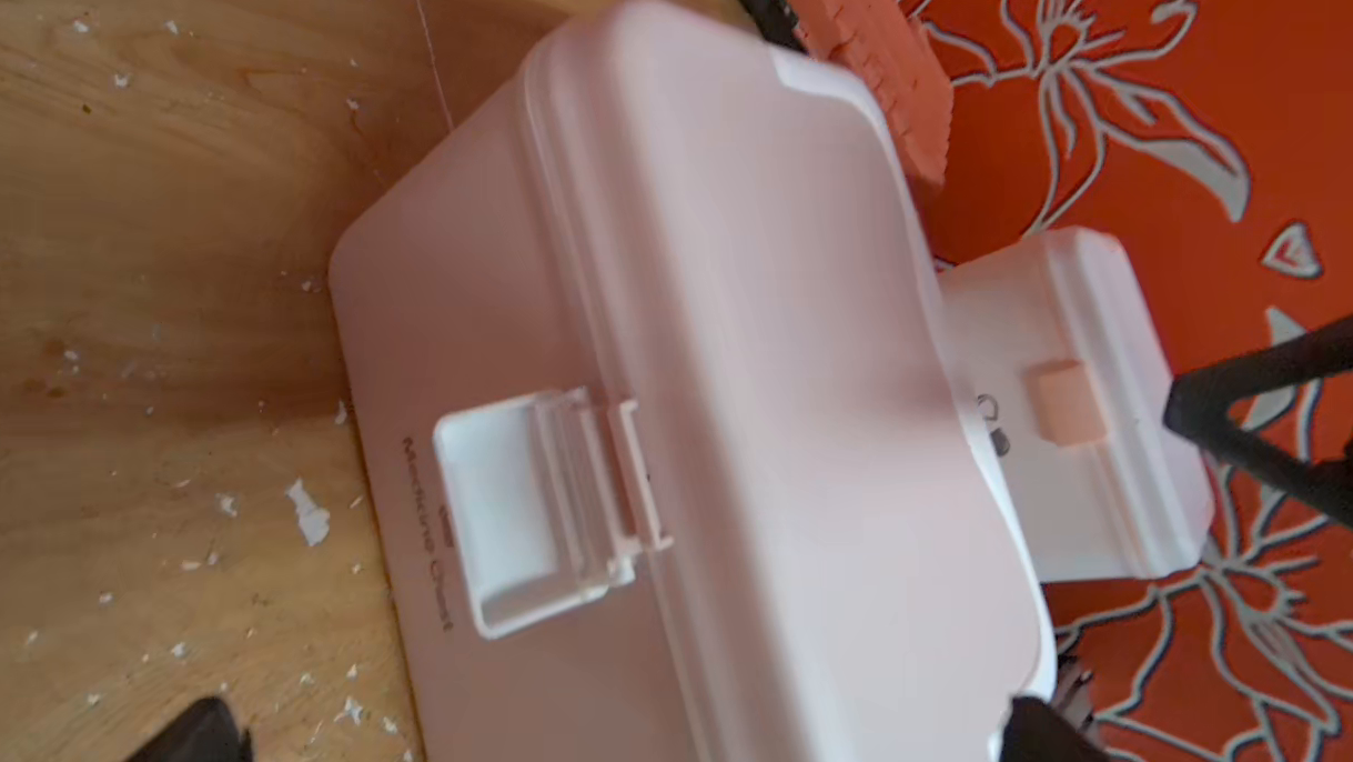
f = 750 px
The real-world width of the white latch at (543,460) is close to 43 mm.
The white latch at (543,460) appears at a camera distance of 158 mm.
